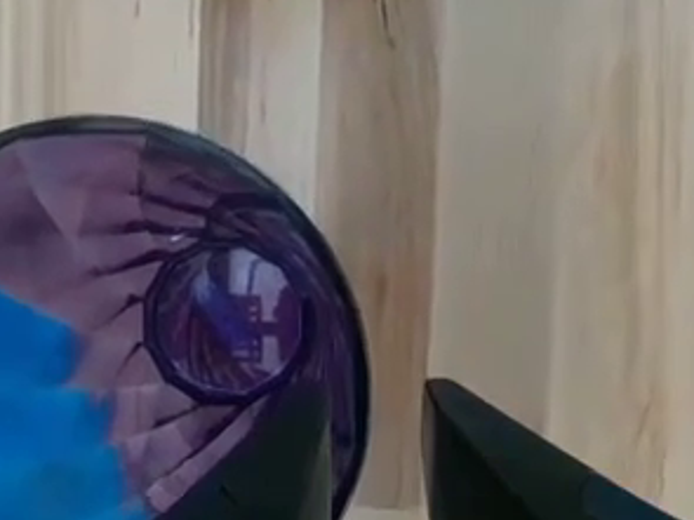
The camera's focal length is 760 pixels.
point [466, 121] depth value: 28.1 centimeters.
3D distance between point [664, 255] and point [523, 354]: 6.2 centimeters.
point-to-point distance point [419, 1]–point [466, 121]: 4.7 centimeters.
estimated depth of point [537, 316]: 28.2 centimeters.
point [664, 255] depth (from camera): 28.2 centimeters.
